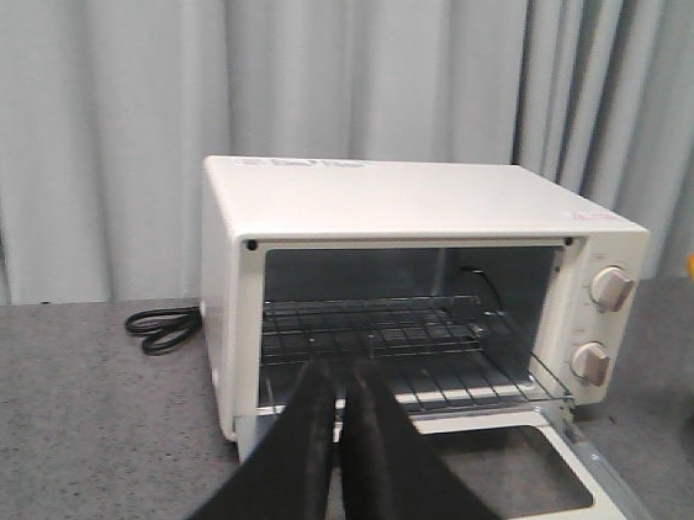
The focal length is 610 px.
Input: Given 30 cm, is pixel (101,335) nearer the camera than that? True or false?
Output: False.
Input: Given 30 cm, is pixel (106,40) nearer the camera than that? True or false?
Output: False.
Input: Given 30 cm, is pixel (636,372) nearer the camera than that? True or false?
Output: False.
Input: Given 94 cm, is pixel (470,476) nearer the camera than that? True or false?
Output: True.
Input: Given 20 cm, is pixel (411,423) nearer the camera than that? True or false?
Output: True.
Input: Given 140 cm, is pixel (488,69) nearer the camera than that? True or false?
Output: True.
